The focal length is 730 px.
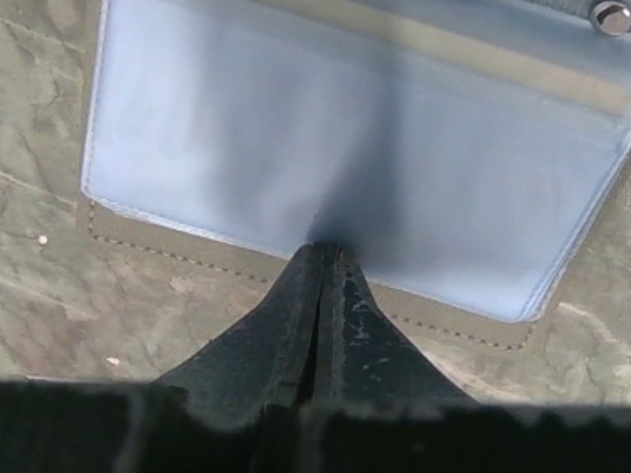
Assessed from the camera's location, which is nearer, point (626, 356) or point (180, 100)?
point (180, 100)

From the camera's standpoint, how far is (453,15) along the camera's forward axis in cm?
11.9

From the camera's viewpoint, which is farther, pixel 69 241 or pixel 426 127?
pixel 69 241

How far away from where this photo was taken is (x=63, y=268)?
0.568 feet

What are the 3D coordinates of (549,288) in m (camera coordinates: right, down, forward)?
(0.048, 0.011, 0.147)

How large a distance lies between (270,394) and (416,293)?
80 millimetres

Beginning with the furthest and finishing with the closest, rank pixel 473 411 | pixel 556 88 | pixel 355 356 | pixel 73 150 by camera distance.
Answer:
1. pixel 73 150
2. pixel 556 88
3. pixel 355 356
4. pixel 473 411

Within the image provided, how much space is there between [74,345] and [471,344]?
9.7 centimetres

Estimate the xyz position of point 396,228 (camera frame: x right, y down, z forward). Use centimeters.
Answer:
(1.6, -0.2, 14.3)

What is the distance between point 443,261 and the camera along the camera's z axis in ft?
0.48

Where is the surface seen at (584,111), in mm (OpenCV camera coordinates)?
(48, -22, 124)

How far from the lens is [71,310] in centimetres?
18.0

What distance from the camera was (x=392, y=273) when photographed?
14.9 centimetres

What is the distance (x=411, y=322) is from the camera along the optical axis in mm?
164

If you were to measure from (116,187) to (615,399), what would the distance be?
0.398 feet

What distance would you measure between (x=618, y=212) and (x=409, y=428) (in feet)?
0.41

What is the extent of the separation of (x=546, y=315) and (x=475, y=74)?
0.06m

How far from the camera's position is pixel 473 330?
0.535 feet

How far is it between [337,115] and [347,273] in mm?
29

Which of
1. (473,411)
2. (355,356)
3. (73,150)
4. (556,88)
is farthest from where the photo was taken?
(73,150)

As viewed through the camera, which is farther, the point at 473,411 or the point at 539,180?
the point at 539,180

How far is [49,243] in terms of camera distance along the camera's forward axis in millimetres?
170

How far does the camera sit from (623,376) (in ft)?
0.54
